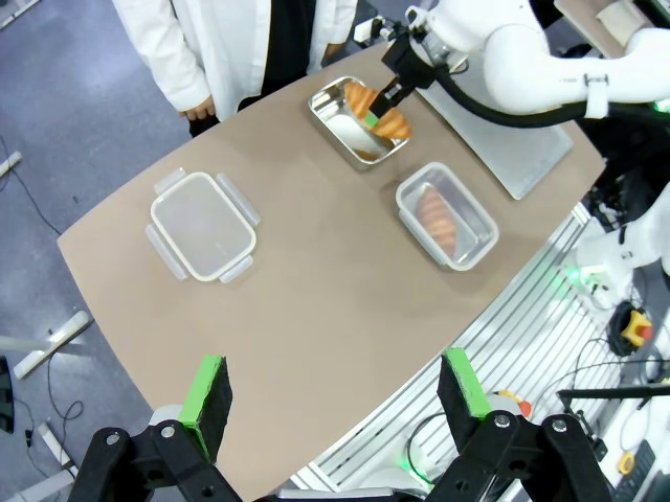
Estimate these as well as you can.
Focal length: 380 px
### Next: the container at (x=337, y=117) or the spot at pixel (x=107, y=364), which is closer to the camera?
container at (x=337, y=117)

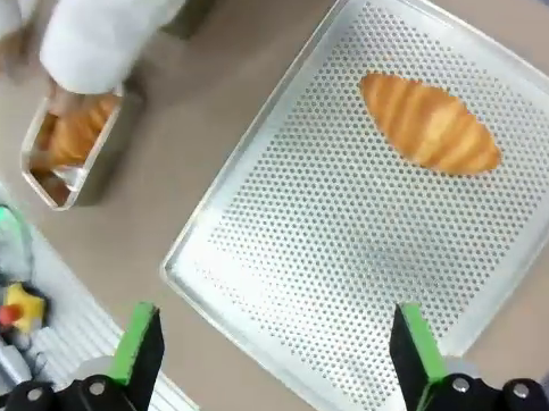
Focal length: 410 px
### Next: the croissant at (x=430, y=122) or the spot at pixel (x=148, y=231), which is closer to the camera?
croissant at (x=430, y=122)

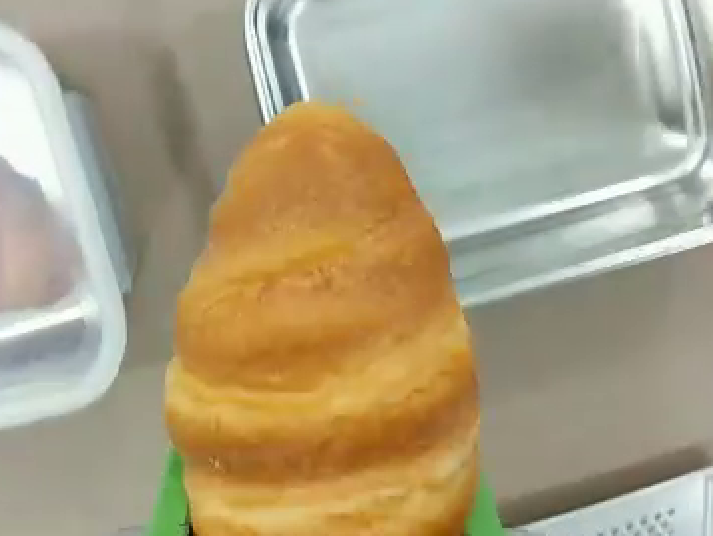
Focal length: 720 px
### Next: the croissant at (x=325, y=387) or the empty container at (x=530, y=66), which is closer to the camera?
croissant

